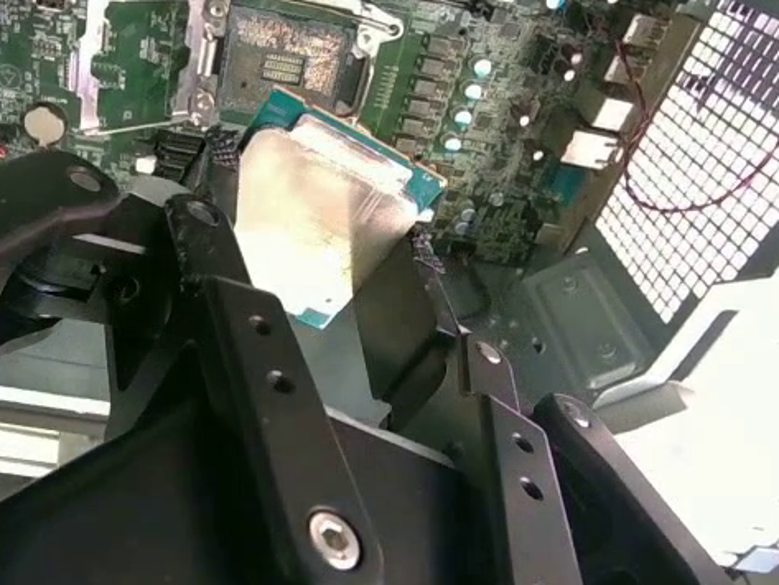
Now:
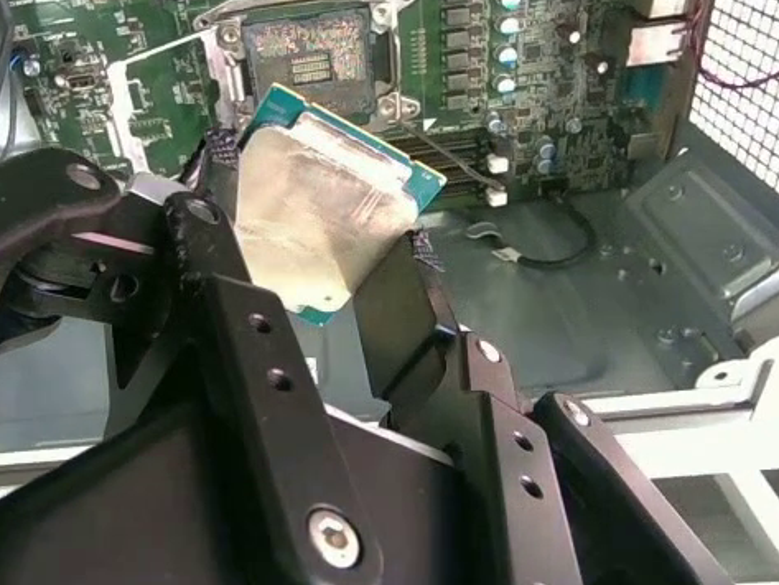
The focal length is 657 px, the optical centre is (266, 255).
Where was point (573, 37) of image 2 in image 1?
[523, 120]
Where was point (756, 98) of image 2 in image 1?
[660, 223]
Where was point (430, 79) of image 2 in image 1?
[388, 116]
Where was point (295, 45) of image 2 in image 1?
[276, 41]
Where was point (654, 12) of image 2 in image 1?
[597, 121]
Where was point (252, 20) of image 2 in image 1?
[242, 2]
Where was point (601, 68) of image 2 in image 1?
[537, 155]
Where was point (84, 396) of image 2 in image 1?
out of view
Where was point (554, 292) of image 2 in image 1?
hidden
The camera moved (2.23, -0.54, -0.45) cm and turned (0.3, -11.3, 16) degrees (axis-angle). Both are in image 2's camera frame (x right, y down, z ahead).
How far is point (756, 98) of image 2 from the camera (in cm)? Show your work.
Match in image 1: (660, 223)
Lens distortion: too large to triangulate
Estimated depth ~ 24.1 cm
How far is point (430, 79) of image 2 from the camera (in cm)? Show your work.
Match in image 1: (388, 116)
Lens distortion: small
Corrected for the turn = (388, 116) rotated by (-0.3, 11.3, -16) degrees = (481, 64)
Parallax in x = 481 - 430 = 51 px
Pixels from centre = 481 - 266 = 215 px
Depth = (focal length * move right - pixels from centre * move ahead) / parallax = (657 * 2.23 - 215 * (-0.45)) / 51 = (1465.11 - (-96.75)) / 51 = 1561.86 / 51 = 30.6 cm
